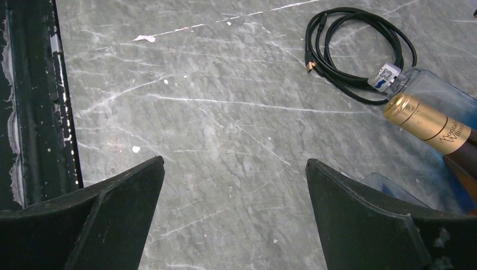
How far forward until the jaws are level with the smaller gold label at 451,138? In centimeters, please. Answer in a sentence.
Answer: To be level with the smaller gold label at 451,138, the gripper must still advance 4.9 cm.
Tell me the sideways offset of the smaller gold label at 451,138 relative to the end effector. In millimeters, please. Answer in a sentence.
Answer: The off-center distance of the smaller gold label at 451,138 from the gripper centerline is 184 mm to the right.
